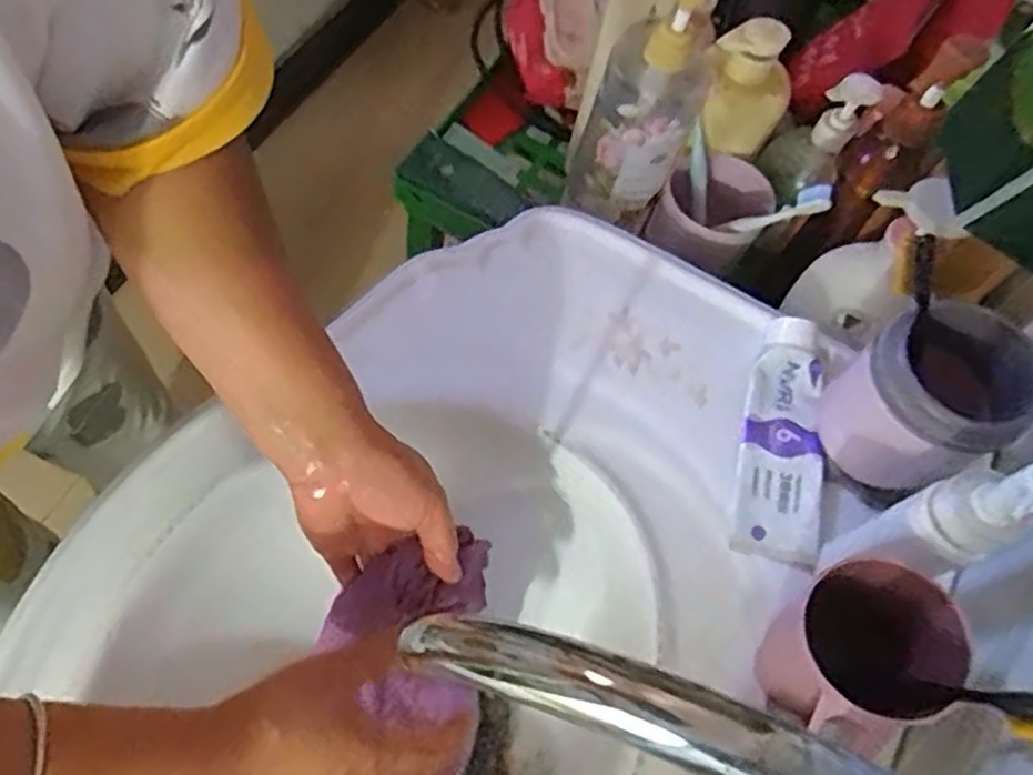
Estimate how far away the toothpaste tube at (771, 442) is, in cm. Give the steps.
Opposite edges: (792, 317), (773, 560)
Real size ≈ 16.4 cm
Apparent size = √((792 − 773)² + (560 − 317)²) = 244 px
Focal length ≈ 810 px
Depth = focal length × real size ÷ apparent size = 810 × 16.4 ÷ 244 = 54.4 cm
